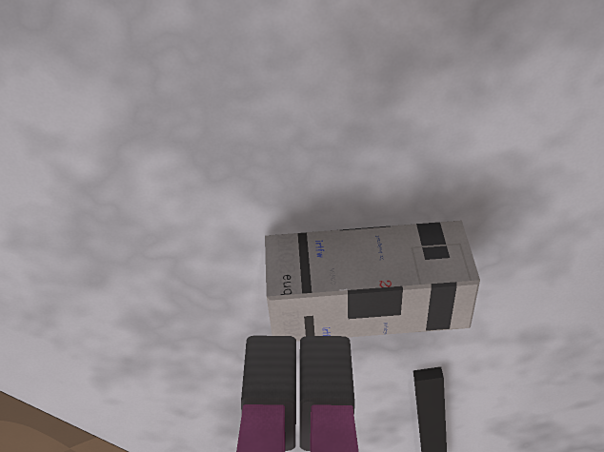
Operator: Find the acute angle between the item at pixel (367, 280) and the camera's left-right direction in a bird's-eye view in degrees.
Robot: roughly 3°
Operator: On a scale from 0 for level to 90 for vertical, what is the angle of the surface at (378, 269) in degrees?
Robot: roughly 90°
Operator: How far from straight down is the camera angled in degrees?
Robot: roughly 46°
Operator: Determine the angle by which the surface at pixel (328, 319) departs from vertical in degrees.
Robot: roughly 90°
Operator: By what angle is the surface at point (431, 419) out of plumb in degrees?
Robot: roughly 90°
